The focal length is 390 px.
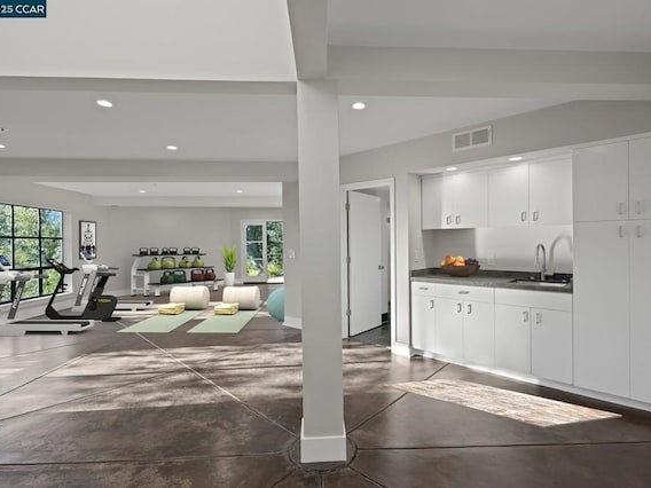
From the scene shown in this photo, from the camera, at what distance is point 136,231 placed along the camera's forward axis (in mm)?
11626

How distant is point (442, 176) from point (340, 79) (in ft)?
8.39

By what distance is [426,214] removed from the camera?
4790 millimetres

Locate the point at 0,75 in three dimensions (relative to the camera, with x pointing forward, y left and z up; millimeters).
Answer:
(2455, 1975, 1030)

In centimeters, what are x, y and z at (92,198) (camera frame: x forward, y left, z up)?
(993, 578, 113)

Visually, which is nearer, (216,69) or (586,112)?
(216,69)

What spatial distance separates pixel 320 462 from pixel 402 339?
2.50 m

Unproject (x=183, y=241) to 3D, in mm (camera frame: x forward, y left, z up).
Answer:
(12441, 4438, 91)

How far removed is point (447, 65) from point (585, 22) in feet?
2.50

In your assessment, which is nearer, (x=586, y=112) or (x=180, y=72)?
(x=180, y=72)

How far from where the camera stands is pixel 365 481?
2.23m

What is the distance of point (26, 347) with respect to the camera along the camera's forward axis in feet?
18.2

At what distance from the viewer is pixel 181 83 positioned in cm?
248

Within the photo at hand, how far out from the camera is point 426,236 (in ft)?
16.1

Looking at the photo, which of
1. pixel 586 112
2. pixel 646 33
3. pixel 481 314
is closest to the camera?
pixel 646 33

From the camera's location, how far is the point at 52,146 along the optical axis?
4.89m

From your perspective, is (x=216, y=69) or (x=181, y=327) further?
(x=181, y=327)

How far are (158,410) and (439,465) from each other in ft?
7.53

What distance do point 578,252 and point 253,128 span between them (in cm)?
337

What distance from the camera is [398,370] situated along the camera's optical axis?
13.7ft

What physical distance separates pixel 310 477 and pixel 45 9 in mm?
3328

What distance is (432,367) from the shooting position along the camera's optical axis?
14.0 feet

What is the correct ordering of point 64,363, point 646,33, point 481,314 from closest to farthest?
point 646,33
point 481,314
point 64,363
